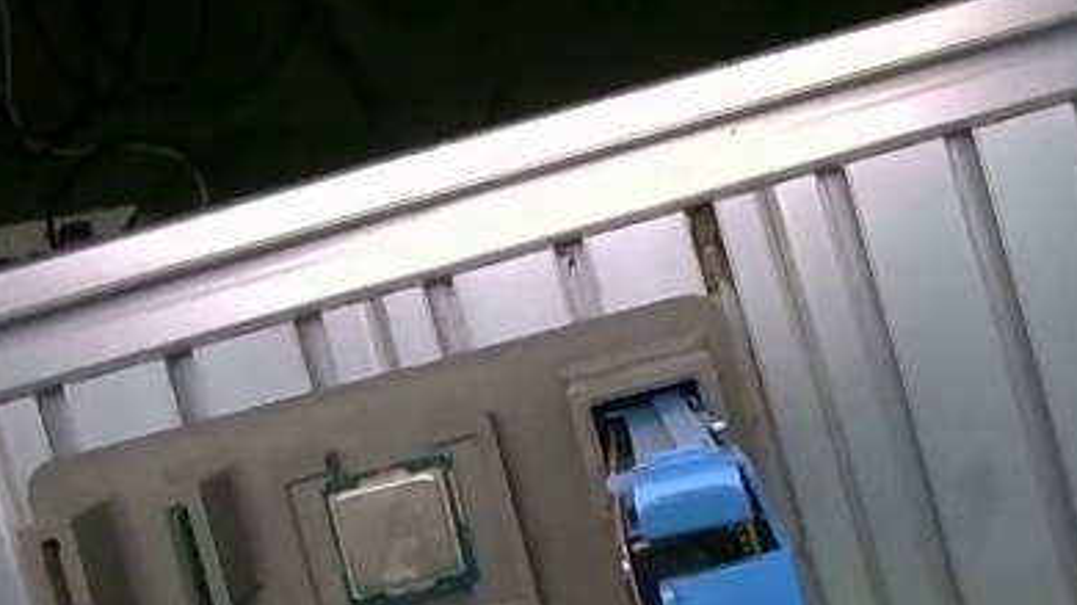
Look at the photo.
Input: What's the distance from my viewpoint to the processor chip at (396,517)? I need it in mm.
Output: 300 mm
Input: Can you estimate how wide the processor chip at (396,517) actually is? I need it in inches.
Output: 1.3 in
